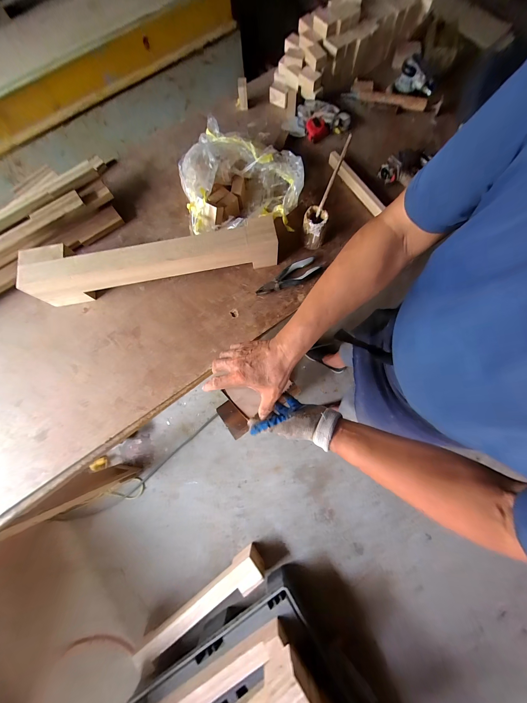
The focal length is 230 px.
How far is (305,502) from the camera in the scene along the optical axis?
1.16m

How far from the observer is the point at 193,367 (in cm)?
61.9

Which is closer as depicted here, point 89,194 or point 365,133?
point 89,194

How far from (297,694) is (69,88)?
2.54m

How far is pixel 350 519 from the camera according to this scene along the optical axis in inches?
44.64

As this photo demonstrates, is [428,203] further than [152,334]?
No

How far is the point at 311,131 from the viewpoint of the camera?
2.258 ft

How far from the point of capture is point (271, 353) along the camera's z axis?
0.37m

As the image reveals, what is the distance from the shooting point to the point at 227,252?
595 millimetres

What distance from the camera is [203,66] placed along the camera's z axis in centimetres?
112.2

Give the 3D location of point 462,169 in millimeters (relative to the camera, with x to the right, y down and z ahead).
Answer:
(199, -182, 231)

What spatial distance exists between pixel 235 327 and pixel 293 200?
391 millimetres

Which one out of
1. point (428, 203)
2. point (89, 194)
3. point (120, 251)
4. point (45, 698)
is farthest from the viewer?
point (45, 698)

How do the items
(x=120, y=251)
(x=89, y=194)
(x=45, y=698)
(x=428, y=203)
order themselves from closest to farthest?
(x=428, y=203) < (x=120, y=251) < (x=89, y=194) < (x=45, y=698)

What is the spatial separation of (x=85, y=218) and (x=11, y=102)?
1133mm

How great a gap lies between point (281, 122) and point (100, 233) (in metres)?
0.66

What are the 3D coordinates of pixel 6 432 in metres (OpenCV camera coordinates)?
(-0.670, 0.212, 0.604)

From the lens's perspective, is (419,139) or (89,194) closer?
(89,194)

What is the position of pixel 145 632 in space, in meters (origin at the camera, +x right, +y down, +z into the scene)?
(-0.543, 1.289, 1.063)

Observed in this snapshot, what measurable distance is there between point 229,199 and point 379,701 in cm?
202.0

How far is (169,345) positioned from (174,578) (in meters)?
1.23

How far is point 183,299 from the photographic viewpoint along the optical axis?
26.29 inches

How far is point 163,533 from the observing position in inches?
45.69
